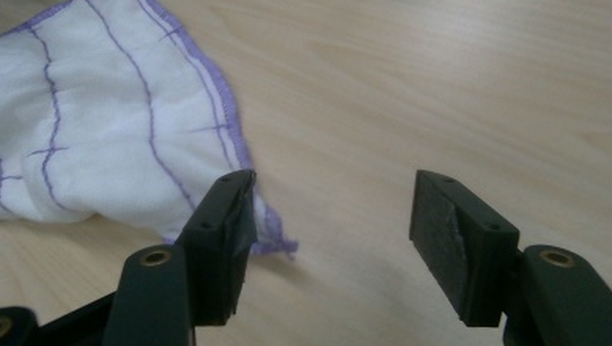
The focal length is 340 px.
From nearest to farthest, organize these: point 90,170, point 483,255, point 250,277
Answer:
1. point 483,255
2. point 250,277
3. point 90,170

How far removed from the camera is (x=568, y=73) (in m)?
0.18

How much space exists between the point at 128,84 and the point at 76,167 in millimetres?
65

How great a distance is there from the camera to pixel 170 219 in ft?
0.52

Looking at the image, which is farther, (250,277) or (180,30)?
(180,30)

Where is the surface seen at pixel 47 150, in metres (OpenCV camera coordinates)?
(-0.136, -0.012, 0.177)

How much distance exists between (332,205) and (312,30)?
0.12 meters

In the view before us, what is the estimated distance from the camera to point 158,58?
21.5 centimetres

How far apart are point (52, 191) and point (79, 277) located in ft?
0.15

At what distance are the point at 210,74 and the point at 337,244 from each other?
0.415ft

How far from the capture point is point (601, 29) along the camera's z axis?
7.43 inches

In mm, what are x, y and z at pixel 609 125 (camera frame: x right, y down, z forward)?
(141, -22, 160)

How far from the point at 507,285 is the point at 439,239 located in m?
0.02

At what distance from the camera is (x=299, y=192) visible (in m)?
0.16

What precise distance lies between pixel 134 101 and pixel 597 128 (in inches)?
9.40

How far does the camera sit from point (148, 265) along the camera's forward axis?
0.06 meters

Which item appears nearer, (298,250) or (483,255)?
(483,255)

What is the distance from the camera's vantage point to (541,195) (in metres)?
0.15

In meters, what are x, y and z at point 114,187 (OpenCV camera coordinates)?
(-0.089, 0.007, 0.157)

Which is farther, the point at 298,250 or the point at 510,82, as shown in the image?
the point at 510,82

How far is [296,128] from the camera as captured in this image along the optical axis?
177mm

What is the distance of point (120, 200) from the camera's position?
15.5 centimetres

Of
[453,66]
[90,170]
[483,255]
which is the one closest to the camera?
[483,255]
